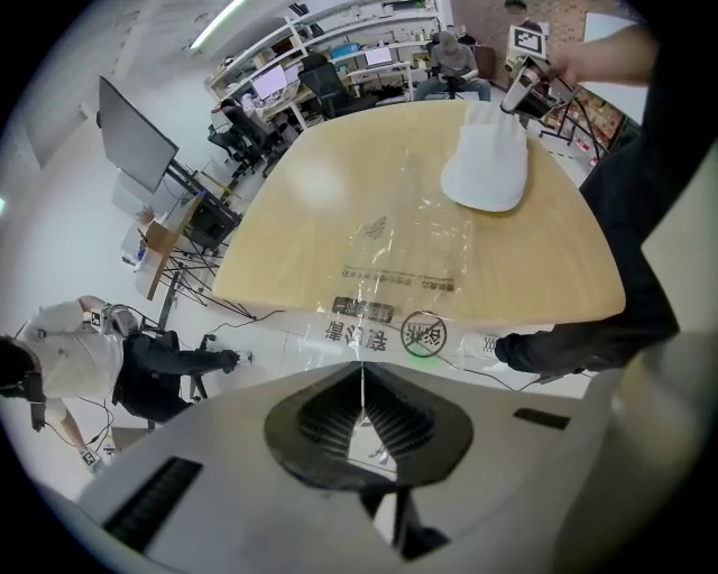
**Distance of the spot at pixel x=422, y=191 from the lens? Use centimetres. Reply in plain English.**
The spot at pixel x=422, y=191 sits about 19.8 centimetres away.

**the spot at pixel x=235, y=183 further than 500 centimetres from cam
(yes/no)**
No.

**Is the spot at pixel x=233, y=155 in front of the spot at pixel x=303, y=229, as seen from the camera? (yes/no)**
No.

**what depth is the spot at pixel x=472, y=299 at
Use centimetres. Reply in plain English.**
It's 13.7 centimetres away.

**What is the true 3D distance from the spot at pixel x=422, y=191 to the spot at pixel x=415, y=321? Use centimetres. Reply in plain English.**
roughly 16.5 centimetres

